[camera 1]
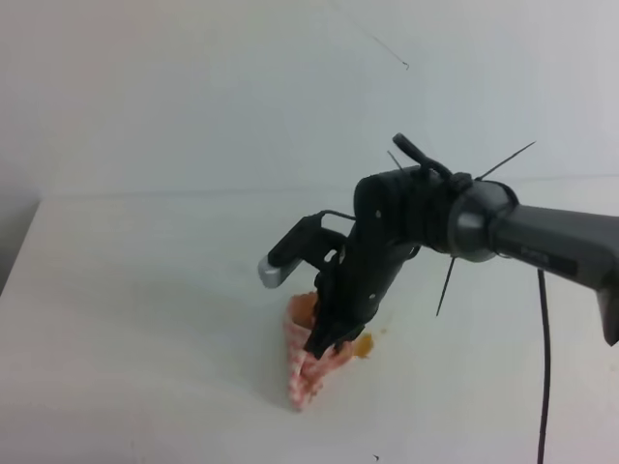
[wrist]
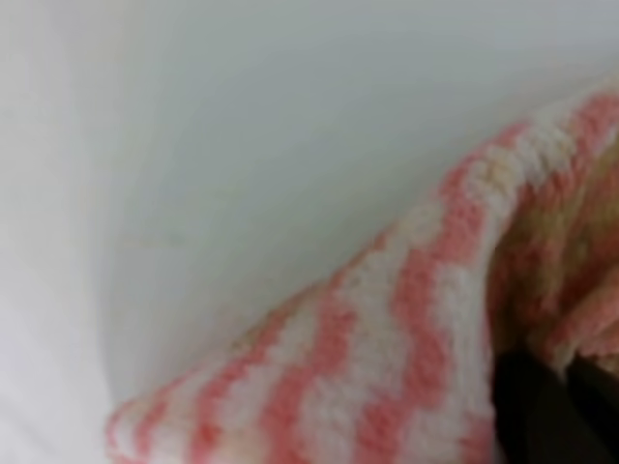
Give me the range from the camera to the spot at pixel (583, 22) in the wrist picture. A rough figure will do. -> The depth at the spot at pixel (583, 22) in the wrist picture is 6 inches.
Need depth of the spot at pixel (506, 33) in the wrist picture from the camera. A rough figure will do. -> The distance from the camera to the spot at pixel (506, 33) in the wrist picture comes out to 6 inches.
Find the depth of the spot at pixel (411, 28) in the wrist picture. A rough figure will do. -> The spot at pixel (411, 28) in the wrist picture lies at roughly 6 inches from the camera.
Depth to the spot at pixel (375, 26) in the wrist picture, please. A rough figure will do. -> The depth of the spot at pixel (375, 26) in the wrist picture is 6 inches.
